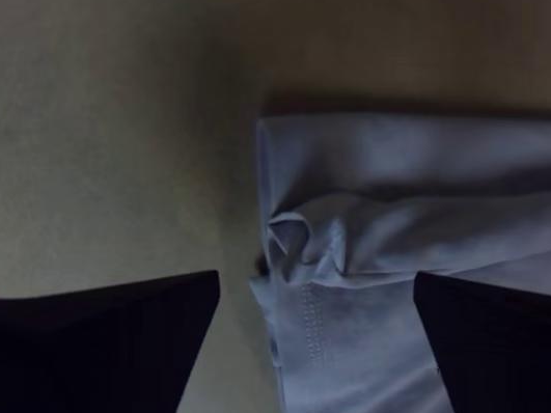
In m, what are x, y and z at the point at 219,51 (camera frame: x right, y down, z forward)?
(-0.023, -0.059, 0.128)

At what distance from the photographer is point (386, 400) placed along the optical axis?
0.526 feet

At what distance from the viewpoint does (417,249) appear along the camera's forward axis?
5.24 inches

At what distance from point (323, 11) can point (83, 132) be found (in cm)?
10.8

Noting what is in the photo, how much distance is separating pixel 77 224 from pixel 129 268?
2.8 centimetres

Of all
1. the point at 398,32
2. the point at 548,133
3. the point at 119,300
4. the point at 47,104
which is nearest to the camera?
the point at 119,300

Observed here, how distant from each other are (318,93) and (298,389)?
0.438 feet

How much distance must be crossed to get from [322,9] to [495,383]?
0.145m

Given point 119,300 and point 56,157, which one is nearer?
point 119,300

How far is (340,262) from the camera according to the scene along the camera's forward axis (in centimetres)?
13.0

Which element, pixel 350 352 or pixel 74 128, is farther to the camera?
pixel 350 352

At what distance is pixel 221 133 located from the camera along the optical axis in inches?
5.28

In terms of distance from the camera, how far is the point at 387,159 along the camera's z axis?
0.463 ft

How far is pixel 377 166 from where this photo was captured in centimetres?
13.9

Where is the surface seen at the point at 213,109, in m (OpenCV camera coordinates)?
(-0.024, -0.037, 0.132)

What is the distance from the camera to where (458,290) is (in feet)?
0.254

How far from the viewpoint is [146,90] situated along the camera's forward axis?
126 mm
